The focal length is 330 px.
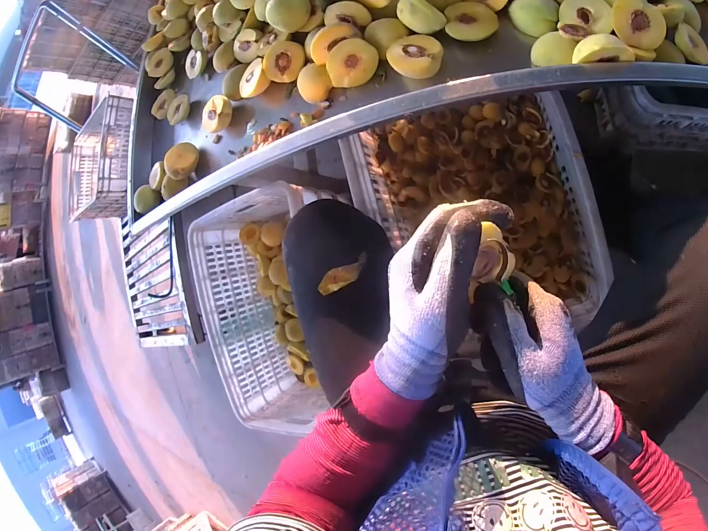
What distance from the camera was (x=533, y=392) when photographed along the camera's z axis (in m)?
0.189

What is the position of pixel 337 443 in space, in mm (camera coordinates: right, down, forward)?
(-19, 150, 254)

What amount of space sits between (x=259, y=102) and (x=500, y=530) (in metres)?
0.573

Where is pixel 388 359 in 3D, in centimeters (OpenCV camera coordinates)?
(2.4, 7.1, 24.0)

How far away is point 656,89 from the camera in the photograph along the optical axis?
0.266 metres

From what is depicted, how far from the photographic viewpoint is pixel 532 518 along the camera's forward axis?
16.0 cm

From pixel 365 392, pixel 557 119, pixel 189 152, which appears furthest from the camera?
pixel 189 152

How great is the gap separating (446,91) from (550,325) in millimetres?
226

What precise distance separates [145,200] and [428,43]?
1.865 ft

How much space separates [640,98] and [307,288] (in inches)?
22.24

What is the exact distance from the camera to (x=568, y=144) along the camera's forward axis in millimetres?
363

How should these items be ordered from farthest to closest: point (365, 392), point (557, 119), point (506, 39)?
point (557, 119) > point (506, 39) > point (365, 392)

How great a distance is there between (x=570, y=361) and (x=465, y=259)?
0.107 metres

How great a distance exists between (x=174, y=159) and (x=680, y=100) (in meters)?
0.792

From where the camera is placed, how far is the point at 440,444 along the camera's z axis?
21.7cm

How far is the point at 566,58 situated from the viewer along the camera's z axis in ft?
0.741

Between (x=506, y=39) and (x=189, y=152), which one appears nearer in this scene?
(x=506, y=39)

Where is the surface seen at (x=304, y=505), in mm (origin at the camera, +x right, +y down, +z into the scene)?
(-54, 207, 233)

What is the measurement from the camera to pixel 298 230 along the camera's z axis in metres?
0.435

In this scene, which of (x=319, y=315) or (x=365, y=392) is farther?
(x=319, y=315)

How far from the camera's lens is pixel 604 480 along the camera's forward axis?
130 mm

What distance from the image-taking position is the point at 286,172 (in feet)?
2.461

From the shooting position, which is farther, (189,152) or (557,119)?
(189,152)
